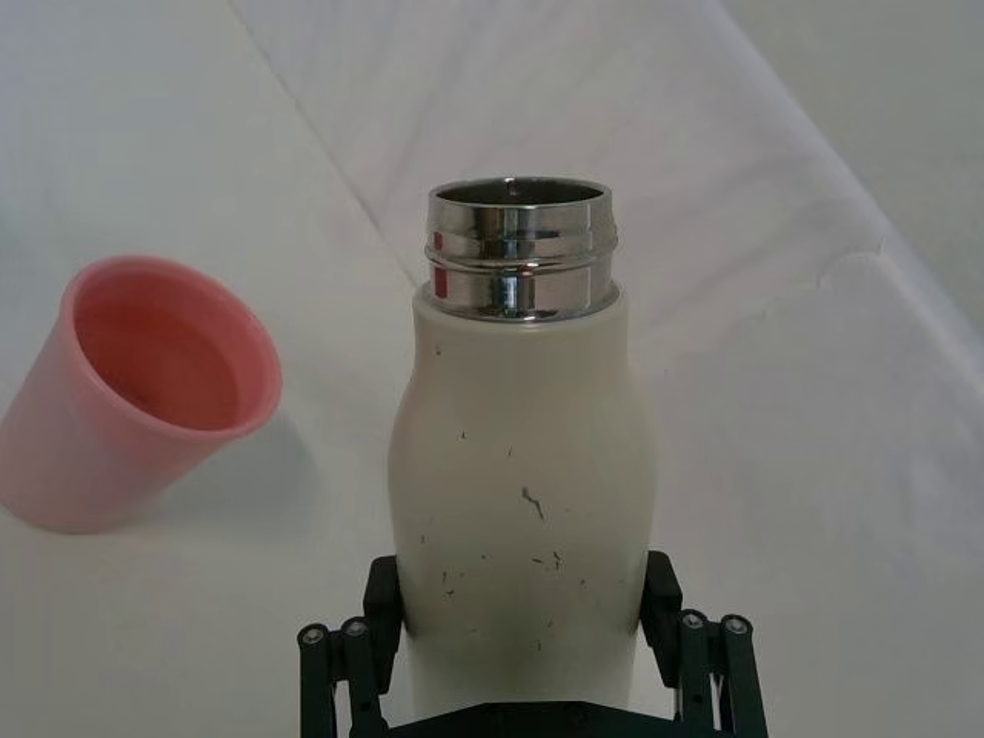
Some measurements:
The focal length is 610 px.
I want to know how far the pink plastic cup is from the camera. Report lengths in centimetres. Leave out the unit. 22.3
